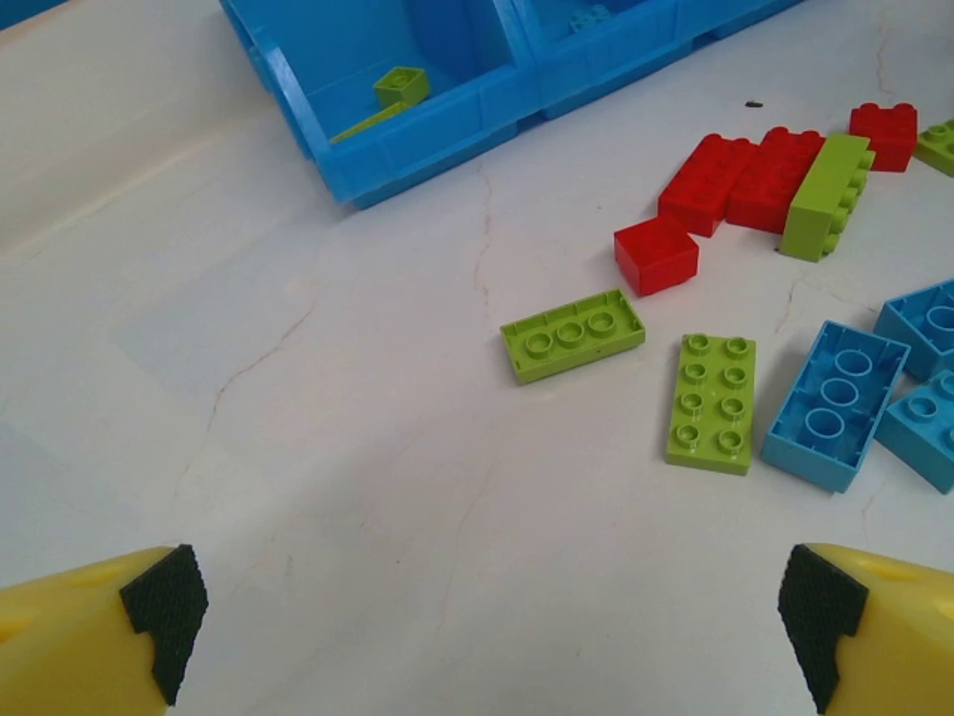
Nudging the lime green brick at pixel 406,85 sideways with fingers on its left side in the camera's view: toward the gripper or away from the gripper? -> toward the gripper
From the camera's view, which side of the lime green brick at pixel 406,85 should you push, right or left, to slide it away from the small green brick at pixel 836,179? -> right
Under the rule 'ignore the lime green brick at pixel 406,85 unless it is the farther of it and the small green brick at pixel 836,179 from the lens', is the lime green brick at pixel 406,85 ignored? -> no
